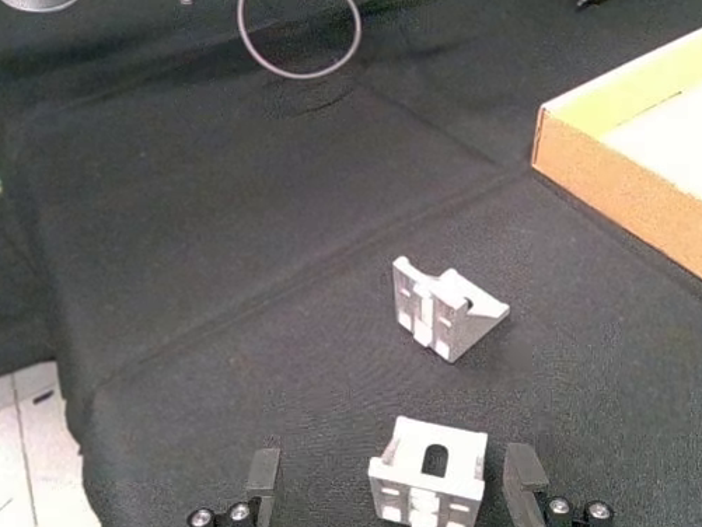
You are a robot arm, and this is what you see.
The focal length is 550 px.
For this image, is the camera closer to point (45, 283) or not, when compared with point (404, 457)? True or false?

false

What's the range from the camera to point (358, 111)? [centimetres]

38.2 centimeters

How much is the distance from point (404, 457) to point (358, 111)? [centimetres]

25.2 centimeters

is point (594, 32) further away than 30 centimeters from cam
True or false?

true

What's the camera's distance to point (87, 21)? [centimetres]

51.6 centimeters

